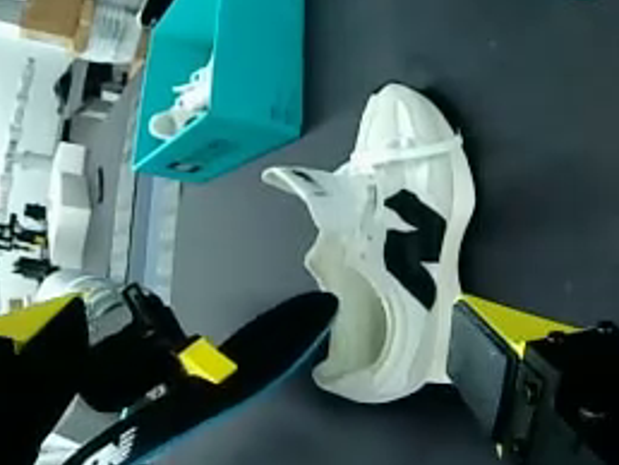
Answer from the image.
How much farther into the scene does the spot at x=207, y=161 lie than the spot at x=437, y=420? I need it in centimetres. approx. 37.6 cm
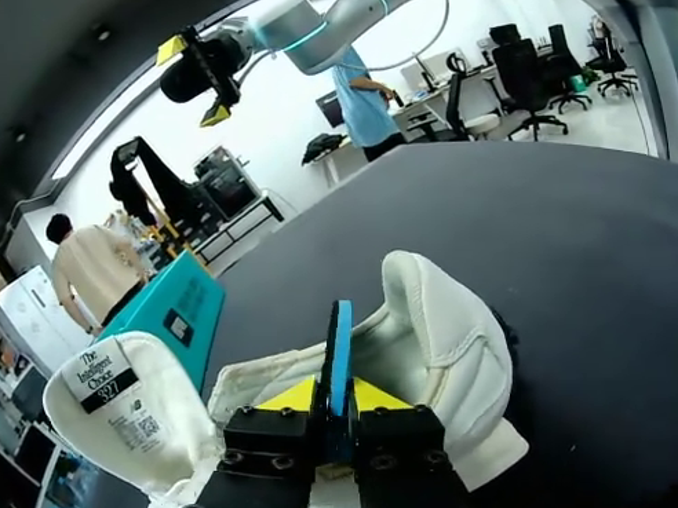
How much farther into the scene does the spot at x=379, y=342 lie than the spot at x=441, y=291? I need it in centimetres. approx. 3.6 cm
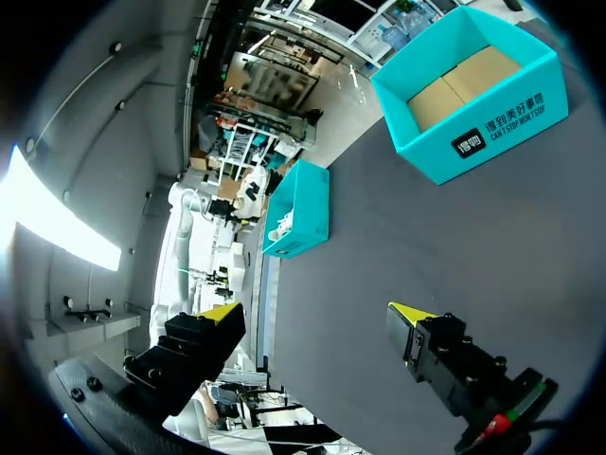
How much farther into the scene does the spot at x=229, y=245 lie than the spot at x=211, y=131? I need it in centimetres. approx. 172.4 cm
